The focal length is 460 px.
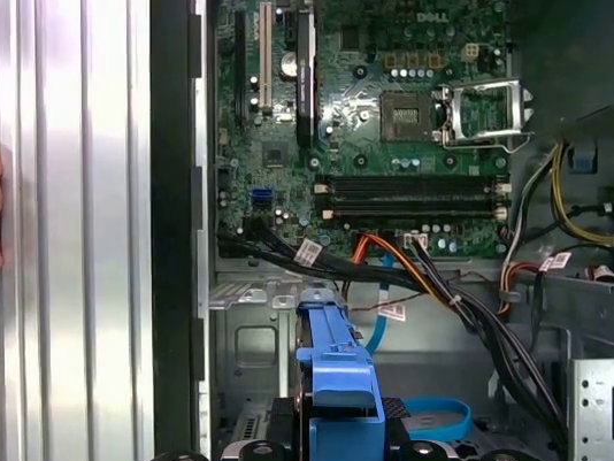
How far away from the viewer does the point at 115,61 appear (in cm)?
40.1

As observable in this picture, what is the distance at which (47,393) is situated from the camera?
1.283 ft

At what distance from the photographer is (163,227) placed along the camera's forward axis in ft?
0.73

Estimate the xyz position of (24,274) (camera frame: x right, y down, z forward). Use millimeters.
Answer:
(-247, 38, 394)

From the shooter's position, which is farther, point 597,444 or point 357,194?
point 357,194

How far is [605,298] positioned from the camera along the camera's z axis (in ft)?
0.86

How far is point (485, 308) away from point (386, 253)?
0.08m

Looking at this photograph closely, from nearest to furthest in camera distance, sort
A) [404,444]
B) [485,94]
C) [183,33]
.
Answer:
[404,444] < [183,33] < [485,94]

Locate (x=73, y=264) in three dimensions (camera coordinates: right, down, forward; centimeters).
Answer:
(-20.4, 3.0, 39.5)

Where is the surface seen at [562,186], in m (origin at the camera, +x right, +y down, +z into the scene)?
(0.222, -0.038, 0.395)

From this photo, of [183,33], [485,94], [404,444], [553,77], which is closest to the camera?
[404,444]

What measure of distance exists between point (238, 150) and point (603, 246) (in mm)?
292

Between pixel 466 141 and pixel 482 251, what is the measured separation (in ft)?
0.30

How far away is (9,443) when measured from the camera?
1.275 ft

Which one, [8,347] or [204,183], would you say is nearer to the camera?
[204,183]

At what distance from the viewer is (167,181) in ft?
0.73

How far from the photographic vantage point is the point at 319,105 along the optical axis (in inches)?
14.91

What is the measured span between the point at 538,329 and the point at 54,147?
415 mm

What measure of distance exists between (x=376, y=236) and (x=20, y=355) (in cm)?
32.5

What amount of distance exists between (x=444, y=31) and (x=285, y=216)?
8.08 inches

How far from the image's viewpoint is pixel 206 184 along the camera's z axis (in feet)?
0.76

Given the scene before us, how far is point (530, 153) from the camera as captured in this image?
0.39 m

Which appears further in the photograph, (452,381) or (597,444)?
(452,381)
